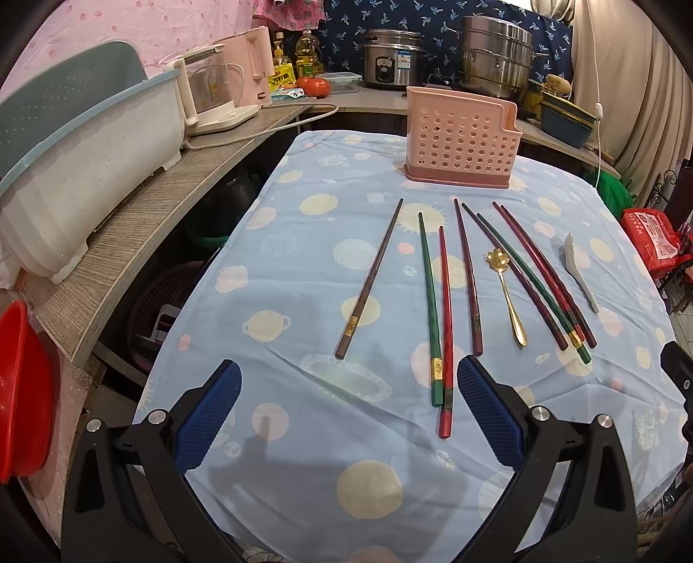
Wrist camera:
[request] What's the z-distance of the surface at (252, 489) from the camera in cm? Format: JSON
[reply] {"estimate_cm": 14.1}
[request] Which one is closer to the lens, the surface at (271, 326) or the surface at (241, 485), in this image? Format: JSON
[reply] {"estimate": "surface at (241, 485)"}
[request] More than 130 cm between the camera and the surface at (320, 87)? Format: JSON
[reply] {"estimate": false}
